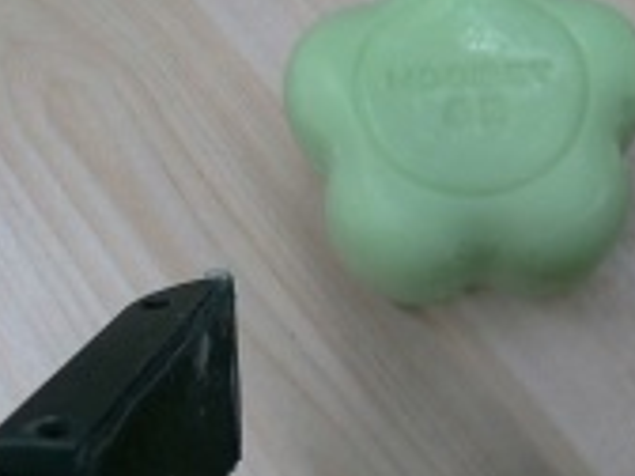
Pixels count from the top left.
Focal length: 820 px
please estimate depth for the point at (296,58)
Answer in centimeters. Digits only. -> 14.7
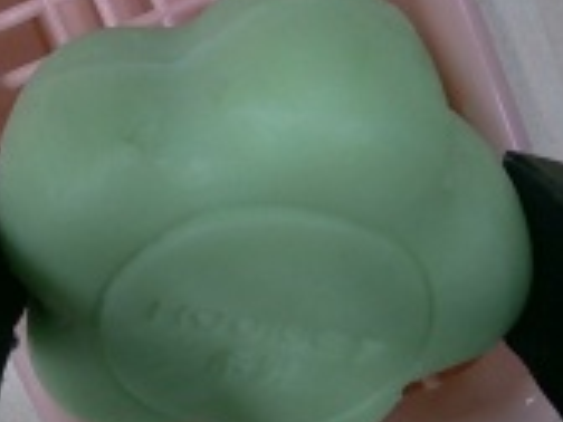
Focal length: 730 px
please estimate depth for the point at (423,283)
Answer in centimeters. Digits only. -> 7.7
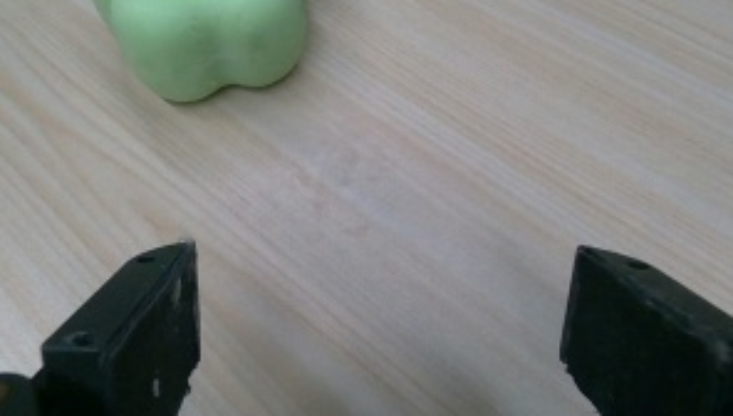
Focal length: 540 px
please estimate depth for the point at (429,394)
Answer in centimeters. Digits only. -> 12.7
